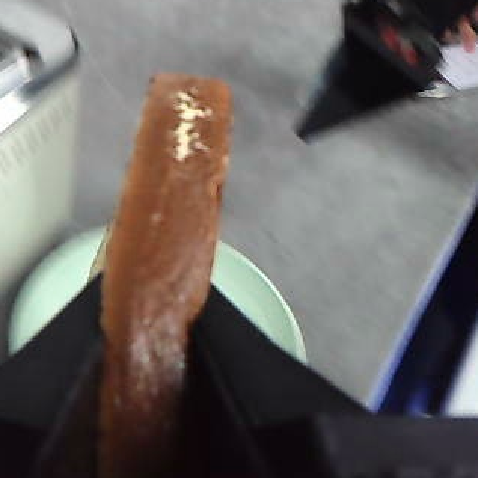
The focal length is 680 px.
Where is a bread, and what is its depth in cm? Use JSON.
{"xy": [160, 267], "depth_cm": 10.1}
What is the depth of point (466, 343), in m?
0.543
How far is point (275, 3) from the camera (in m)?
0.900
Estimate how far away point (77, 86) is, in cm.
46.0
